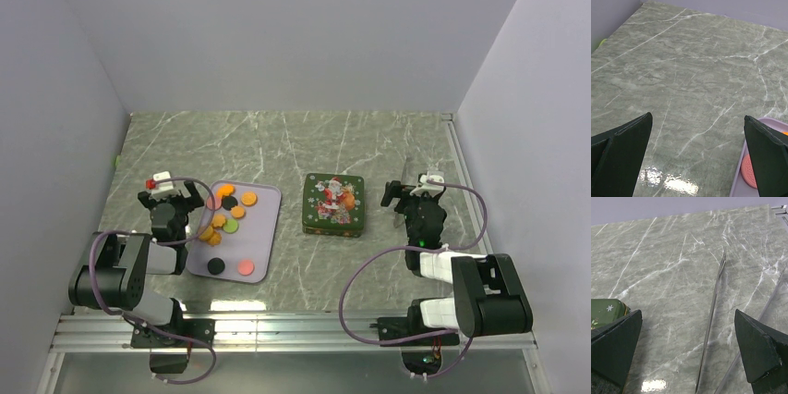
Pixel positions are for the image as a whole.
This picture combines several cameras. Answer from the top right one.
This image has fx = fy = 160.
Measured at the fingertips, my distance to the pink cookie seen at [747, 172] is 11.2 centimeters.
